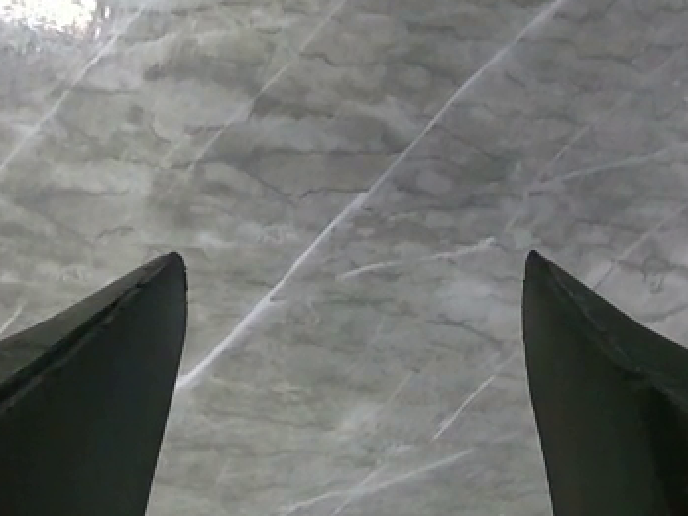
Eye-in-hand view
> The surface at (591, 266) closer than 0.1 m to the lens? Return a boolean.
False
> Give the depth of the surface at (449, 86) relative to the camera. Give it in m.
0.200
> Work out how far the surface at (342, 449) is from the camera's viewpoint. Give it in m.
0.262
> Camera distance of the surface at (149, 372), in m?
0.130
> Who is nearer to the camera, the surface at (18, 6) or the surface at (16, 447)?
surface at (16, 447)
